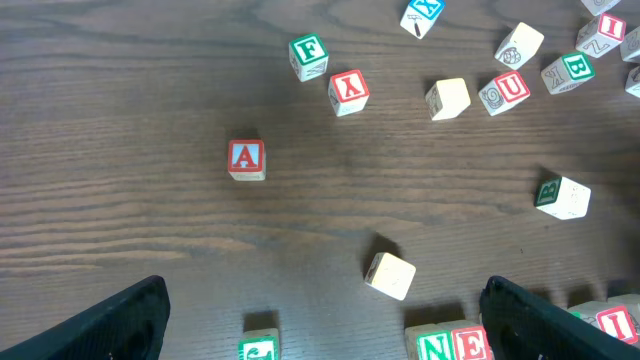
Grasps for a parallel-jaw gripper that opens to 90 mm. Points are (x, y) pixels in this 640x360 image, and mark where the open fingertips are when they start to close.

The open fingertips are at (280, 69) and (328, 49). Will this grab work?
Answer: Yes

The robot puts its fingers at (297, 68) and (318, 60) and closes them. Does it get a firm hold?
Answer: No

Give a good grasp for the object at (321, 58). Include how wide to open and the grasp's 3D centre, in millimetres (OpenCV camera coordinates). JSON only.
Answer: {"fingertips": [[284, 73], [330, 54]], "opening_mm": 54, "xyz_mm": [-15, -122, 339]}

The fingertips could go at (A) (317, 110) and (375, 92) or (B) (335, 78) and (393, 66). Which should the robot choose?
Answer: A

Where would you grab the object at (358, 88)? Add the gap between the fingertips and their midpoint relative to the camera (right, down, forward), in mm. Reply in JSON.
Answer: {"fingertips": [[341, 135], [350, 64]], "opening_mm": 82, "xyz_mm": [25, -84, 333]}

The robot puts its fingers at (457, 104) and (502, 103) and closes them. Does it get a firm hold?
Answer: No

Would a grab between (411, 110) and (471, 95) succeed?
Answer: Yes

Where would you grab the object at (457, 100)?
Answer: [[420, 86], [465, 123]]

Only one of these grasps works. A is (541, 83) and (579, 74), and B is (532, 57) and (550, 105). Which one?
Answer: A

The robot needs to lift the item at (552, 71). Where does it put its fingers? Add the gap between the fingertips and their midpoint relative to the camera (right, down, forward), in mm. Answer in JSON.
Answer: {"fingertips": [[550, 55], [568, 103]], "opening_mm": 60, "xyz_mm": [267, -114, 362]}

